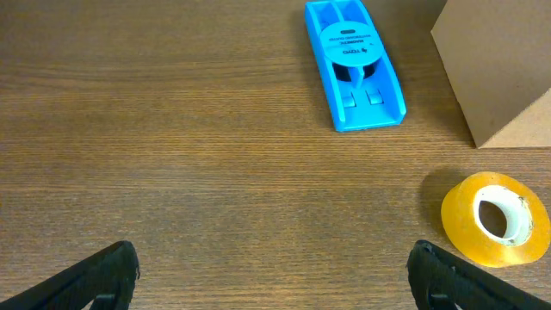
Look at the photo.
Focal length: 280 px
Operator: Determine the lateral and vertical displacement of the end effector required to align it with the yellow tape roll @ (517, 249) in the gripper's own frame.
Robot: right: 5.5 inches, then down: 1.8 inches
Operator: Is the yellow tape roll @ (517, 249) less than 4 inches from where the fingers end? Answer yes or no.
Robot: no
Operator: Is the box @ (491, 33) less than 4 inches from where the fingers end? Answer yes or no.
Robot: no
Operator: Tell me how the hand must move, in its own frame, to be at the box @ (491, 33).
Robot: right: 6.0 inches, then up: 2.5 inches, then forward: 5.6 inches
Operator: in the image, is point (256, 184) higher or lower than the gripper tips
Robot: higher
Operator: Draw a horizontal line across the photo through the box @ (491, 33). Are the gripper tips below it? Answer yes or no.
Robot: yes
